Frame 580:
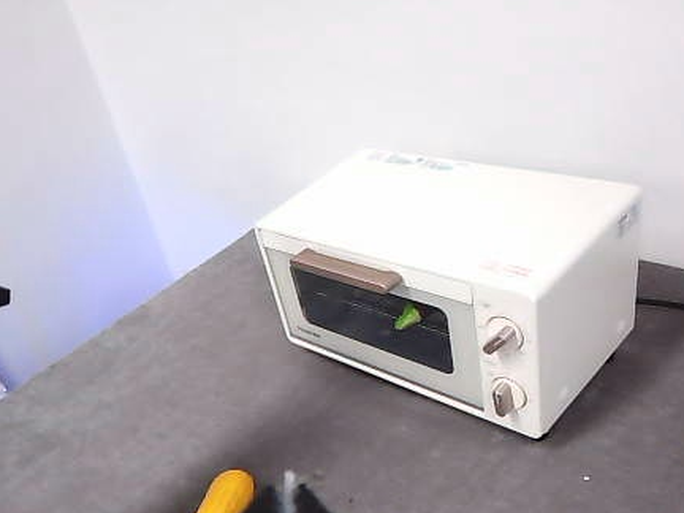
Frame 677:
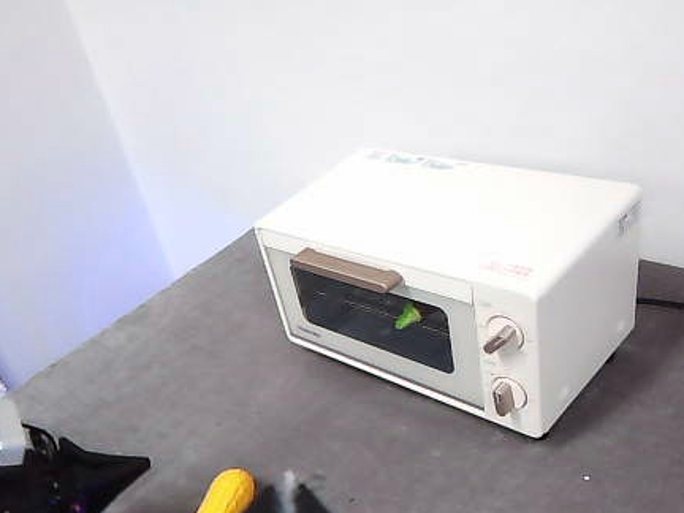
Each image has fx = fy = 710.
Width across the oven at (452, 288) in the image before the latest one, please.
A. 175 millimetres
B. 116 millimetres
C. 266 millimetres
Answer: C
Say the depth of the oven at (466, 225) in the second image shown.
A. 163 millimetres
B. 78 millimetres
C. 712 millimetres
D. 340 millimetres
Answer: C
